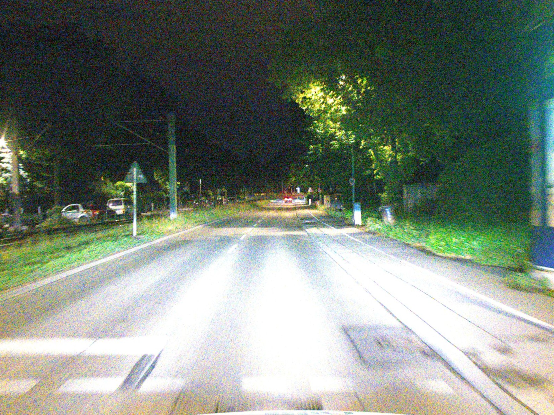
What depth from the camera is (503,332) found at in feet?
19.7

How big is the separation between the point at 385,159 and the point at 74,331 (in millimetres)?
23104

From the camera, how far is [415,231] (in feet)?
58.6

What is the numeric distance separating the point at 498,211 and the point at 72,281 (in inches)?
339

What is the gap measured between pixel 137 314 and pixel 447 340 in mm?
4019

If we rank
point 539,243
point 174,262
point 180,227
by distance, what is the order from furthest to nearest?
1. point 180,227
2. point 174,262
3. point 539,243

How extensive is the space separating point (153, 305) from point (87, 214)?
37.4 meters

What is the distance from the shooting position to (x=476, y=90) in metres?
25.2

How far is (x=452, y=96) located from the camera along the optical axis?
77.7 feet

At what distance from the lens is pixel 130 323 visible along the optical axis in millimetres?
7017

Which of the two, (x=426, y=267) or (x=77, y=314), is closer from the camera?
(x=77, y=314)

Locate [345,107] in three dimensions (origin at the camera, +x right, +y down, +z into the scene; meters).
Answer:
(3.58, -5.04, 29.38)

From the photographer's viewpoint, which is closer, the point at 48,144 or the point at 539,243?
the point at 539,243

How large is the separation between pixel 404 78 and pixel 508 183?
12.6 m

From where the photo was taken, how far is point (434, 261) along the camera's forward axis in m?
12.5

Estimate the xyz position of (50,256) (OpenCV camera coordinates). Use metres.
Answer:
(-5.66, 1.16, 14.02)

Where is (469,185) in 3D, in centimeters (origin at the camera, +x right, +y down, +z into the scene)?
(433, -46, 1255)

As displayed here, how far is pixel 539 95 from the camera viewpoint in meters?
8.55

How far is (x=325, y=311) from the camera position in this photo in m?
7.74

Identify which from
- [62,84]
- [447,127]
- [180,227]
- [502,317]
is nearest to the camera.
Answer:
[502,317]

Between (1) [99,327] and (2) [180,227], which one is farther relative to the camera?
(2) [180,227]

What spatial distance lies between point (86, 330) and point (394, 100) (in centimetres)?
1910

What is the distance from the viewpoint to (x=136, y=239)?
19129 mm
